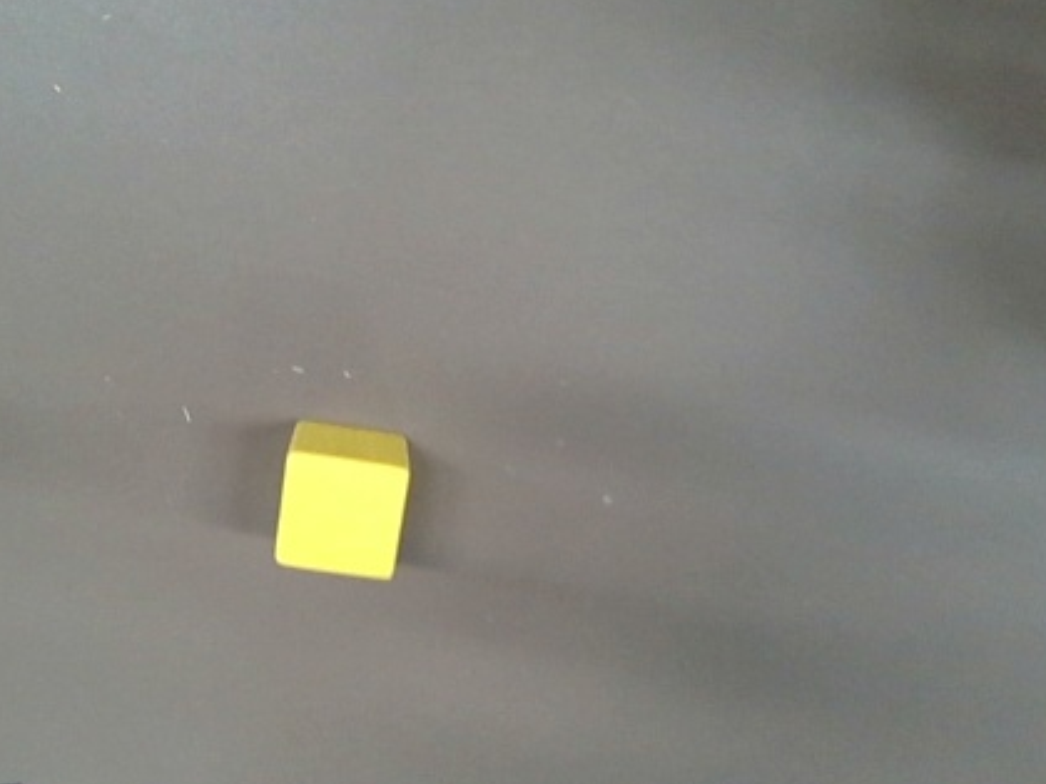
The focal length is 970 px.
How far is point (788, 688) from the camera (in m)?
0.467
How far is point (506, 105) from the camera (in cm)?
38.7
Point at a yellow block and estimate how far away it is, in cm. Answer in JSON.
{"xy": [344, 501], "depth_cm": 38.9}
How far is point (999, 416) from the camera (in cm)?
42.3
